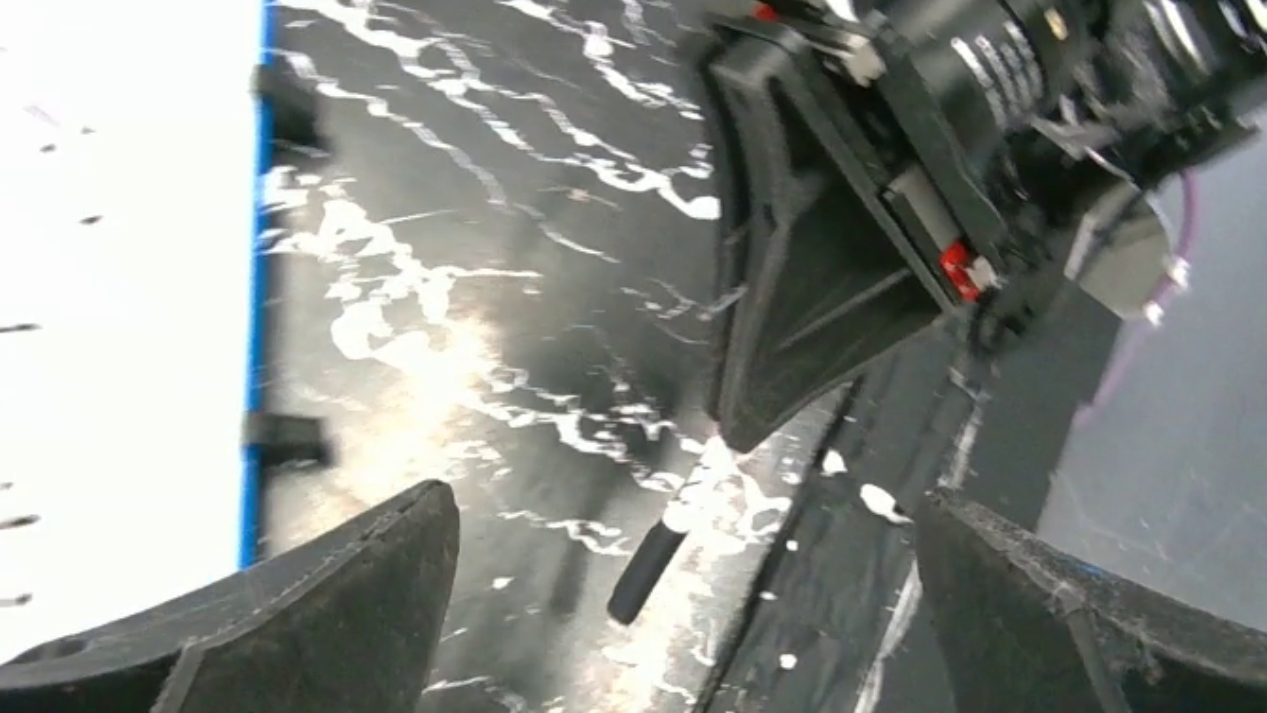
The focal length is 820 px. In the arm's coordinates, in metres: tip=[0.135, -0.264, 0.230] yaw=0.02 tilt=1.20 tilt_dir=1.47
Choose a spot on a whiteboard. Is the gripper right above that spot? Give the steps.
Whiteboard: at (89, 133)
Going straight down, the gripper lands at: (540, 587)
Gap right in the picture ≈ -0.165 m
Gap up in the picture ≈ 0.135 m
Picture right, in the arm's axes = (cos(yaw), sin(yaw)) = (cos(0.02), sin(0.02)) = (1.000, 0.020)
Picture up, in the arm's axes = (-sin(yaw), cos(yaw)) = (-0.020, 1.000)
Move = gap right * picture right + gap up * picture up = -0.165 * (1.000, 0.020) + 0.135 * (-0.020, 1.000) = (-0.168, 0.132) m
Goal = tip + move = (0.135, -0.264) + (-0.168, 0.132) = (-0.033, -0.132) m
Length of the move = sqrt((-0.168)^2 + 0.132^2) = 0.214 m
Lined up (within 0.02 m)? 0.214 >= 0.02, so no
